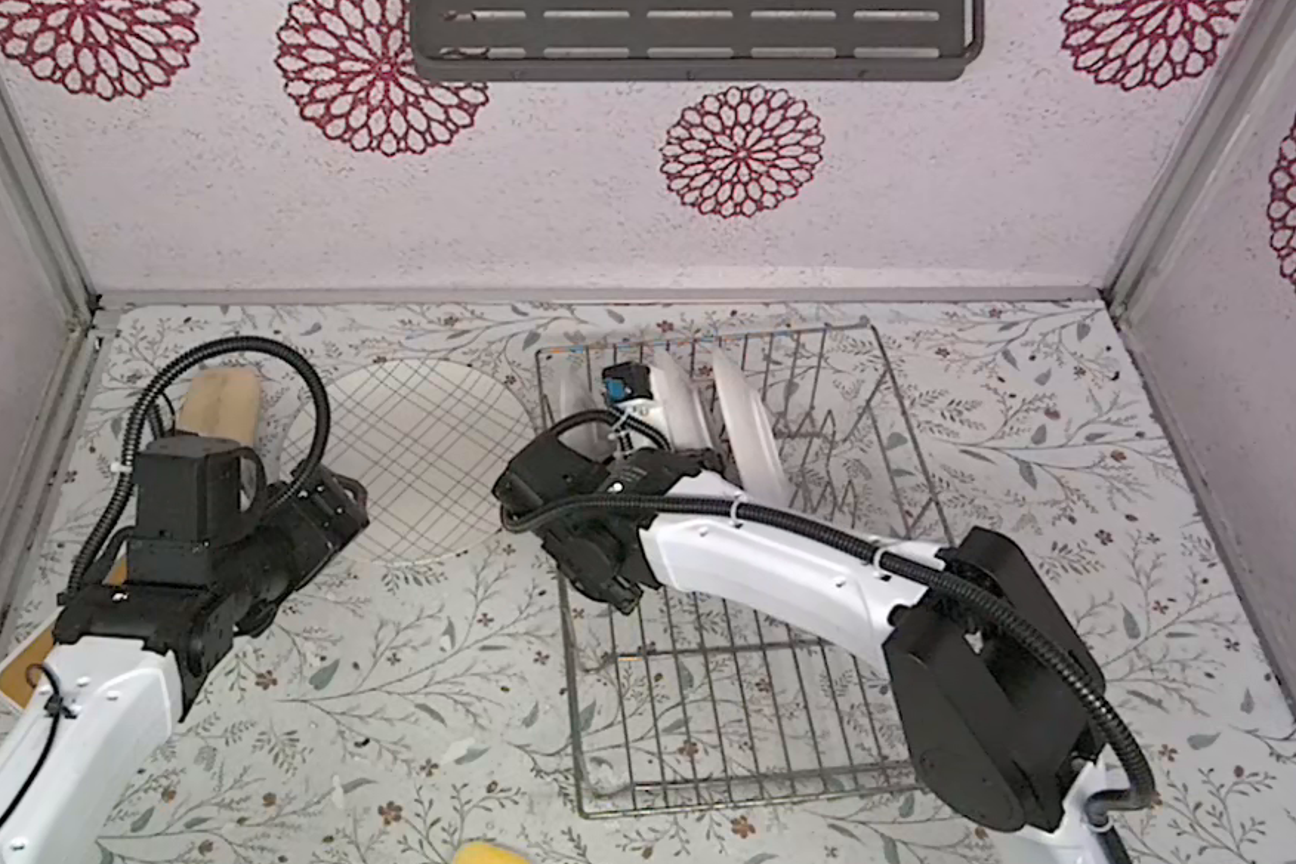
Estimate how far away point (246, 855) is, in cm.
85.4
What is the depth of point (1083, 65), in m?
1.072
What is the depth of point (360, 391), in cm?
114.5
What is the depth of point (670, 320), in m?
1.216
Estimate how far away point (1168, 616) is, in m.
0.994
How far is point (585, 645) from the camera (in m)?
0.970
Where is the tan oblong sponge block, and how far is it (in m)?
(221, 403), 1.089 m
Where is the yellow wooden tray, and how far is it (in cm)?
(12, 676), 89.2 cm
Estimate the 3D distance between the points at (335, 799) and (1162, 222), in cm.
102.0
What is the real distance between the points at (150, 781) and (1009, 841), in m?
0.650
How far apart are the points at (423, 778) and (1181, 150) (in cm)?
96.4
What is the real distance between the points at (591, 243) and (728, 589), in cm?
66.0
